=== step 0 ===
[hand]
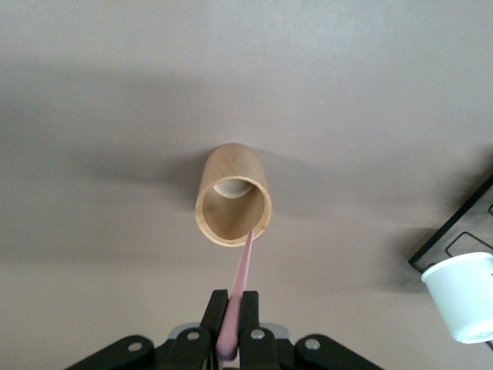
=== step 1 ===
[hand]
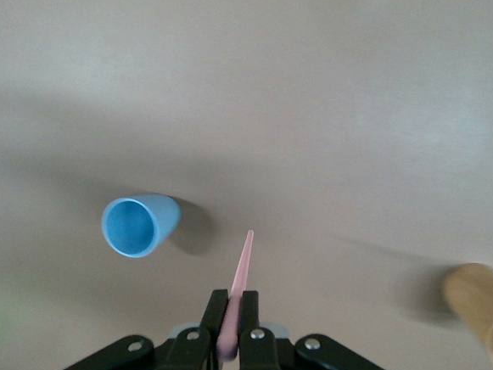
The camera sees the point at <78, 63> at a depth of 52.4 cm.
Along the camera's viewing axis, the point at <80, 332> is 60.2 cm out.
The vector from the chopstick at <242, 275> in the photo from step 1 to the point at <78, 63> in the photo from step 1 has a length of 49.7 cm.
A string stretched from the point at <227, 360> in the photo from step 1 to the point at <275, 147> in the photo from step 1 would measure 38.3 cm.
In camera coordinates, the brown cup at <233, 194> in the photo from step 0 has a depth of 44.6 cm.
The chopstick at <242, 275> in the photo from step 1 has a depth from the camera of 18.0 cm.
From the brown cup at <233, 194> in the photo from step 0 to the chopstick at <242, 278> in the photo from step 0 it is 27.4 cm.
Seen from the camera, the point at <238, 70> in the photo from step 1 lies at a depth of 47.5 cm.
